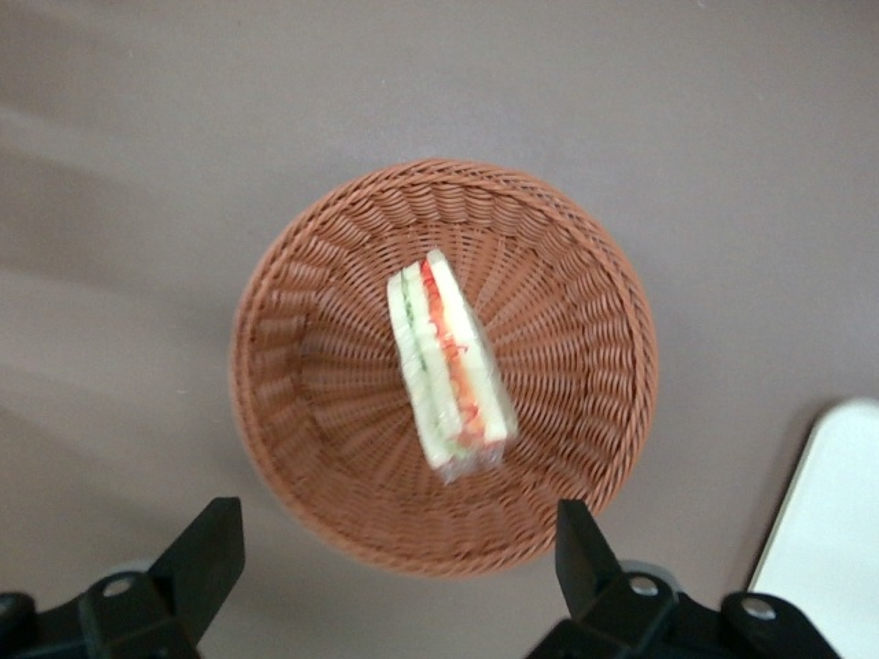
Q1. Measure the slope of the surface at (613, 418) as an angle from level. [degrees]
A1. 64

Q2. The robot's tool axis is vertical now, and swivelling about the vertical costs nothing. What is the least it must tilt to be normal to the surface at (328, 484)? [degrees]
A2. 55

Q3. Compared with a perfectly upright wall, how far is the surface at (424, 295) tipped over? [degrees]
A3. 36

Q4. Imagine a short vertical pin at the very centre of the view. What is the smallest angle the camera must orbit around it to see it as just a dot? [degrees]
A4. 8

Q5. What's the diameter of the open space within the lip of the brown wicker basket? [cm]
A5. 27.3

